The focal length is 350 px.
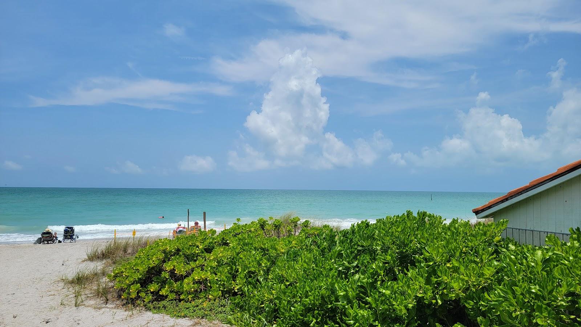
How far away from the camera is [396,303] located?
3381 mm

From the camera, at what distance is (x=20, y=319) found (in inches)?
309

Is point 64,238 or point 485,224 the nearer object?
point 485,224

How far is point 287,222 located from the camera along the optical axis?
46.3ft

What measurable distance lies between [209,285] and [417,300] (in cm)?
528

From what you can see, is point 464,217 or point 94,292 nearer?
point 94,292

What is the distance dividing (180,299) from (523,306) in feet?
23.8

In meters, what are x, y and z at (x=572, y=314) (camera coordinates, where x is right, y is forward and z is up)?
(2.15, 2.66, -1.16)

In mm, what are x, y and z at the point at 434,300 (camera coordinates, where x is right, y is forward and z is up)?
(1400, 3385, -1331)

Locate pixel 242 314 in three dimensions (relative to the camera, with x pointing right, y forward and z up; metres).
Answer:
(-0.83, 6.00, -2.59)

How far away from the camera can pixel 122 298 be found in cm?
835

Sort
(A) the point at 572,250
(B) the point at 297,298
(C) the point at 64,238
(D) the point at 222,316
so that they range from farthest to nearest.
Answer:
(C) the point at 64,238, (D) the point at 222,316, (B) the point at 297,298, (A) the point at 572,250

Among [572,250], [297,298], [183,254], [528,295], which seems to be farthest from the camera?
[183,254]

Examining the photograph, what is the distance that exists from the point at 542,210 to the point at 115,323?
8.20m

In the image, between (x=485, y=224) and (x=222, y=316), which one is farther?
(x=222, y=316)

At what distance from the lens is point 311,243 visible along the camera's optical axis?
20.5 feet

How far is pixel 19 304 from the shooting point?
8.92 meters

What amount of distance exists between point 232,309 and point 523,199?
5520mm

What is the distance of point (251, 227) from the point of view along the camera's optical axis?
30.8 feet

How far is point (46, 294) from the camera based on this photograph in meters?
9.59

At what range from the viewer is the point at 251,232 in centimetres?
909

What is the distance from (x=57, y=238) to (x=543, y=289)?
30.9m

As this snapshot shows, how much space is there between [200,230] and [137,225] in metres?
32.1
